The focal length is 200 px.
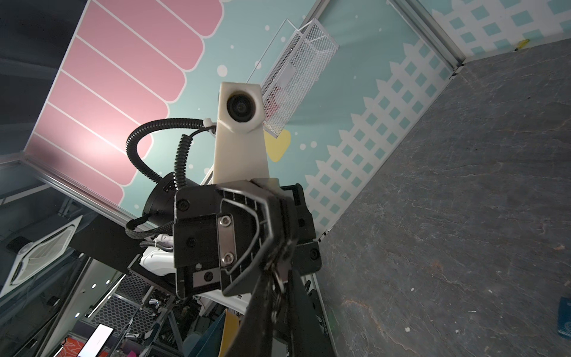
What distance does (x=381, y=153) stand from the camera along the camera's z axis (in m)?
0.69

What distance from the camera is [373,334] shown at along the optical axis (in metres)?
0.37

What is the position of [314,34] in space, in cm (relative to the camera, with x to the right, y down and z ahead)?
(8.2, -31.2, 48.8)

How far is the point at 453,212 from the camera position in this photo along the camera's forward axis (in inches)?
14.58

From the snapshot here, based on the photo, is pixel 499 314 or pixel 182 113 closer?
pixel 499 314

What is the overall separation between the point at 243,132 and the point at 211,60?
0.54 metres

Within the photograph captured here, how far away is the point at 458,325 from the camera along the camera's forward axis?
0.927 ft

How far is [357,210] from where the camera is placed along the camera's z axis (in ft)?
1.99

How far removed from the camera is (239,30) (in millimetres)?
576

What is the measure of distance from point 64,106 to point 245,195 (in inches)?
32.77

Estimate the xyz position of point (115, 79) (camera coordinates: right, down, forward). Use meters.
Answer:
(-0.489, -0.252, 0.591)

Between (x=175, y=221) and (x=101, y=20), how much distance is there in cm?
72.9

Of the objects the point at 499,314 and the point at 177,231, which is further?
the point at 499,314

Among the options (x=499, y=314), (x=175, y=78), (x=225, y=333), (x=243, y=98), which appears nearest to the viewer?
(x=243, y=98)

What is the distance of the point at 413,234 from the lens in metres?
0.41

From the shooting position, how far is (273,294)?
3.47 inches

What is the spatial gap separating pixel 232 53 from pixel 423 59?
23.18 inches
